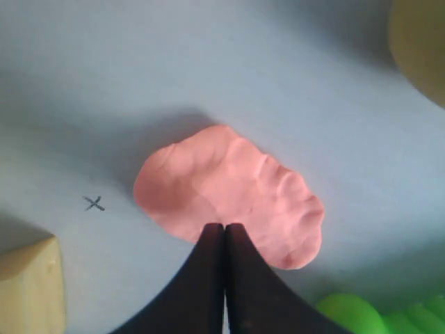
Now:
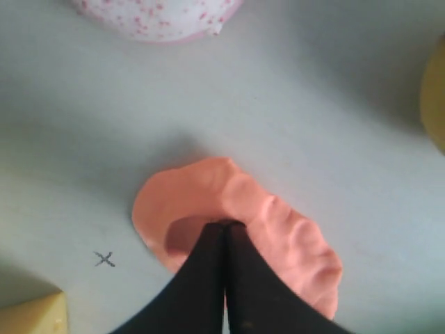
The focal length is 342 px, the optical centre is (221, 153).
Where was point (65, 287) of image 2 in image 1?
[56, 231]
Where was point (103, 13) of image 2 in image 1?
out of view
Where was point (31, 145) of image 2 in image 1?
[12, 92]
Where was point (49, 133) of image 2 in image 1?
[29, 78]
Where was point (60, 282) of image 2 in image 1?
[52, 227]
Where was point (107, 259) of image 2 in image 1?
[96, 204]
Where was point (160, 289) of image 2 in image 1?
[149, 231]
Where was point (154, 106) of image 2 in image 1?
[133, 48]
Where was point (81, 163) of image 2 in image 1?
[64, 109]
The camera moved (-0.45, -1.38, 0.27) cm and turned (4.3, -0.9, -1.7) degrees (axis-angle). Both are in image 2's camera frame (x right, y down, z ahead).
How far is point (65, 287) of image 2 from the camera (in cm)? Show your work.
Same point in image 1: (56, 231)
Lens distortion: small
Corrected for the turn = (56, 231) rotated by (-4.3, 0.9, 1.7) degrees = (57, 253)
Disparity in y = 253 - 287 = -34 px
Pixels from centre = 253 - 153 = 100 px
Depth = (focal length · move down - pixels from centre · move ahead) / disparity = (342 · (-1.38) - 100 · 0.27) / (-34) = (-471.96 - 27) / (-34) = -498.96 / (-34) = 14.7 cm
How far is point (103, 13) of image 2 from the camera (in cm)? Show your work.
Same point in image 1: out of view, so can't triangulate
Depth by eye ≈ 9.9 cm
